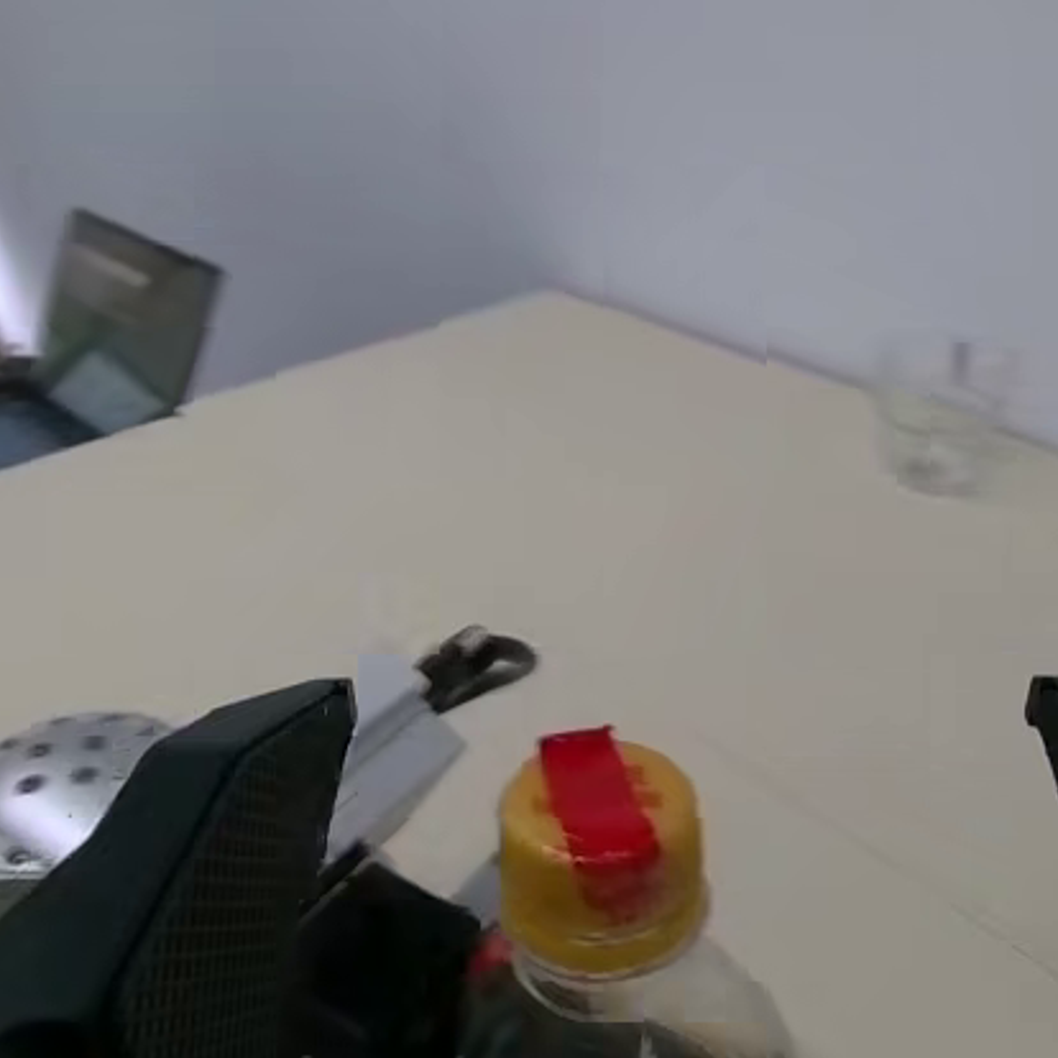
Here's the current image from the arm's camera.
(1) What width must the gripper clear to close on the yellowish cap located at x=599, y=847? No need to be exact.
Solution: 1 inch.
